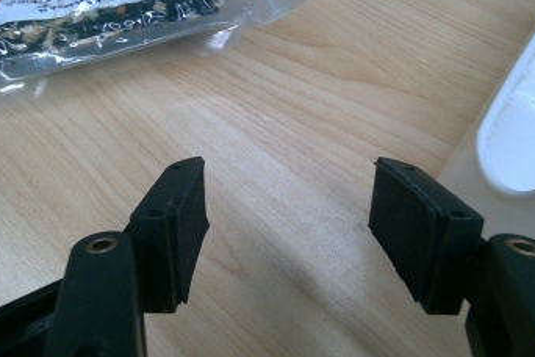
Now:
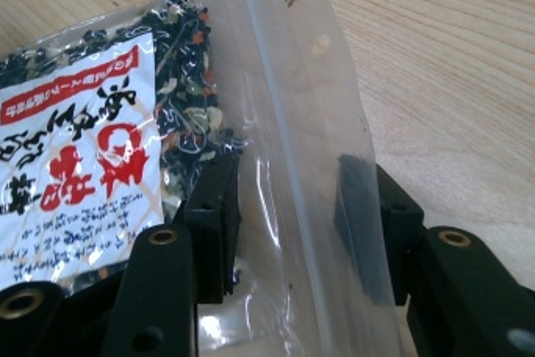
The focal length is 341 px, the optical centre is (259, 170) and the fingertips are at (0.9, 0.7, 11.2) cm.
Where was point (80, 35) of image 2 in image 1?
out of view
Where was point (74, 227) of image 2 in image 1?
out of view
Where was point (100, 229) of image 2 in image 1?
out of view
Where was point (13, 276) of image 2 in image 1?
[38, 10]
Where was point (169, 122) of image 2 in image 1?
out of view
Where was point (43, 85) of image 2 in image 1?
out of view
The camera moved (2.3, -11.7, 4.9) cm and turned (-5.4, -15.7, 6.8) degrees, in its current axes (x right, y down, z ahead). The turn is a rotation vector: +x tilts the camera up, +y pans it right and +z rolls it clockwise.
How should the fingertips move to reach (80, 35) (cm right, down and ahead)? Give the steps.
Match in image 1: out of view, so can't triangulate
Depth ≈ 17.0 cm
Right of the camera = (x − centre x) × depth ÷ focal length = (80 − 259) × 17.0 ÷ 341 = -8.9 cm
Down from the camera = (y − centre y) × depth ÷ focal length = (35 − 170) × 17.0 ÷ 341 = -6.7 cm
From the fingertips = (right, down, depth) − fingertips = (-8.9, -6.7, 17.0) − (0.9, 0.7, 11.2) = (-9.8, -7.4, 5.8) cm
Would closing now pinch that exact spot? no
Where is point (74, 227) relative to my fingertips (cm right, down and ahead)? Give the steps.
Match in image 1: out of view, so can't triangulate
Depth ≈ 12.3 cm
Right of the camera = (x − centre x) × depth ÷ focal length = (74 − 259) × 12.3 ÷ 341 = -6.7 cm
Down from the camera = (y − centre y) × depth ÷ focal length = (227 − 170) × 12.3 ÷ 341 = 2.1 cm
From the fingertips = (right, down, depth) − fingertips = (-6.7, 2.1, 12.3) − (0.9, 0.7, 11.2) = (-7.6, 1.4, 1.1) cm
Would closing now pinch that exact spot? no
